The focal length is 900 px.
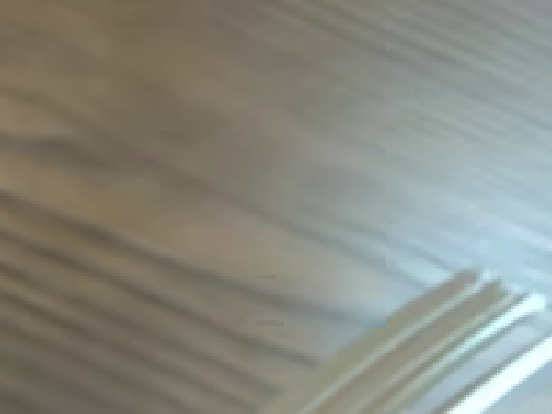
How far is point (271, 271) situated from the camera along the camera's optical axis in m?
0.21

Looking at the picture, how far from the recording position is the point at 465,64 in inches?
8.28

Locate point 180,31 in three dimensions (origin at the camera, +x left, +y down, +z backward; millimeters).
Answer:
(22, -39, -208)

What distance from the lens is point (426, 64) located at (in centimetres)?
21.0

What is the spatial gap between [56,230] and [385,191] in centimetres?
7.6

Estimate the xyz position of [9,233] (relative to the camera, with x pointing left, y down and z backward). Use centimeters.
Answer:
(6.2, 0.6, -20.7)

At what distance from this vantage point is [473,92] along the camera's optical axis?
0.690 feet

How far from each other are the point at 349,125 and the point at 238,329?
5.3 centimetres

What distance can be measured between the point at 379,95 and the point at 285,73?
0.072ft

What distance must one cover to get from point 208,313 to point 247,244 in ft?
0.06

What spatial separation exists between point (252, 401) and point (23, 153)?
3.10 inches

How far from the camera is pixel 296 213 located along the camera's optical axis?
0.685 feet

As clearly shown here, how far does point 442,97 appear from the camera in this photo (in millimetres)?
210

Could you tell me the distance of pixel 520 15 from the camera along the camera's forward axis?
0.21 m

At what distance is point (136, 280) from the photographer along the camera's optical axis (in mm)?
208

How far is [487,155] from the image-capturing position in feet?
0.69

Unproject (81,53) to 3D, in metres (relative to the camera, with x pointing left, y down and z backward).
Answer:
(0.045, -0.035, -0.208)
